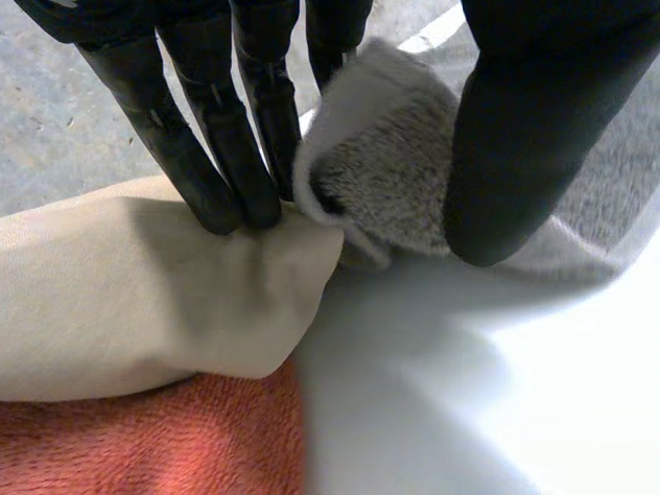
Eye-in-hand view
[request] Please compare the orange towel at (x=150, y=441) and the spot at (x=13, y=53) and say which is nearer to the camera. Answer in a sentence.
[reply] Of the orange towel at (x=150, y=441) and the spot at (x=13, y=53), the lower depth value goes to the orange towel at (x=150, y=441).
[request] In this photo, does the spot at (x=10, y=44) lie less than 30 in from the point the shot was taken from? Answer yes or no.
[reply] yes
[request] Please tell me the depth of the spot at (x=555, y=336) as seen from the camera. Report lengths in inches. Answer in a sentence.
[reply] The spot at (x=555, y=336) appears at a camera distance of 5.3 in.
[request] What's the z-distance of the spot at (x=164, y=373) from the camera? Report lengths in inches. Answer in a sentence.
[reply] The spot at (x=164, y=373) appears at a camera distance of 4.6 in.
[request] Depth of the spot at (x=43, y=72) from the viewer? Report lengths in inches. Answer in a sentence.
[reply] Relative to the camera, the spot at (x=43, y=72) sits at a depth of 17.3 in.
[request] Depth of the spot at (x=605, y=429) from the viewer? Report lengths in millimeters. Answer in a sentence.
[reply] Relative to the camera, the spot at (x=605, y=429) sits at a depth of 110 mm.
